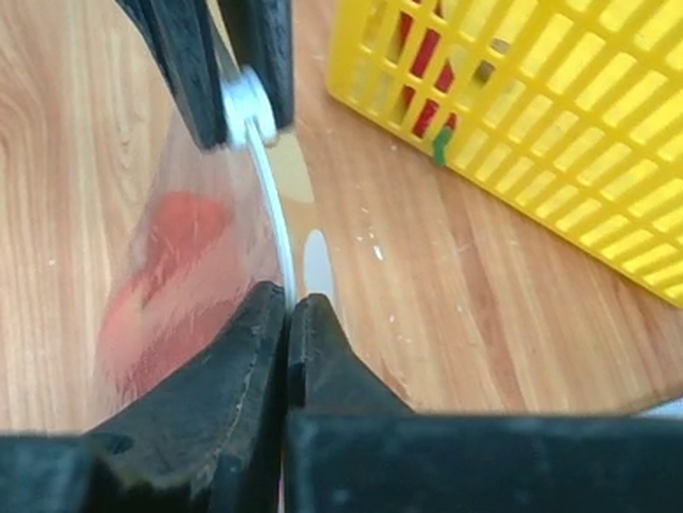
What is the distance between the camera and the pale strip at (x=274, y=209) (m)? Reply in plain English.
The range from the camera to the pale strip at (x=274, y=209) is 0.153 meters.
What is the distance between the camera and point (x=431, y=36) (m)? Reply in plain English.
The range from the camera to point (x=431, y=36) is 0.359 meters.
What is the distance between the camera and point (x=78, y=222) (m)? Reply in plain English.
The range from the camera to point (x=78, y=222) is 0.386 meters.
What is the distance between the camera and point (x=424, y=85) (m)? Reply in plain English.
The range from the camera to point (x=424, y=85) is 0.384 meters.
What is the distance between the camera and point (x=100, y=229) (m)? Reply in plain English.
The range from the camera to point (x=100, y=229) is 0.387 meters.
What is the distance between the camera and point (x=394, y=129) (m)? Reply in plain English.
The range from the camera to point (x=394, y=129) is 0.433 meters.
